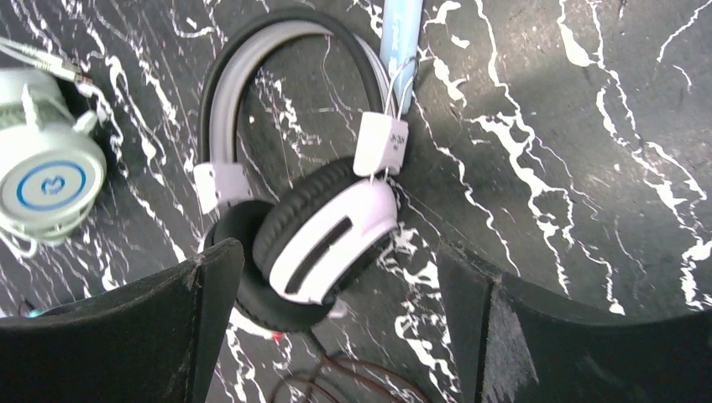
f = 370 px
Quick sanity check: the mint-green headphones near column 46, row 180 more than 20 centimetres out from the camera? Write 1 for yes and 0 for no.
1

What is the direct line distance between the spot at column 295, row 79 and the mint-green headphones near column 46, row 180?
23.6 centimetres

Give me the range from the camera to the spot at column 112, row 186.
Maybe 37.2 centimetres.

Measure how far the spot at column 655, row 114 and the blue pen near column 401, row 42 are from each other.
It comes to 15.0 centimetres.

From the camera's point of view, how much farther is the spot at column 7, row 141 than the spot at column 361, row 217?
About 8.3 centimetres.

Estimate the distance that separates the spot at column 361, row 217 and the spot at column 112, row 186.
Looks like 31.0 centimetres.

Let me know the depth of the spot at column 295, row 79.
Maybe 27.0 centimetres.

